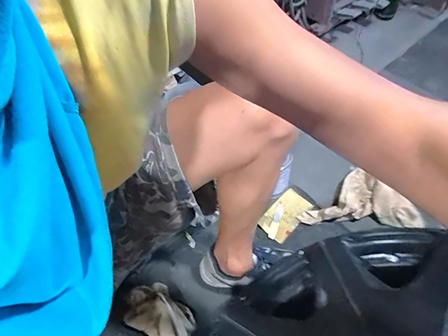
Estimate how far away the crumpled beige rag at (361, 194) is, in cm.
81.9
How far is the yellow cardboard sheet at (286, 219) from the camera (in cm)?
81.7
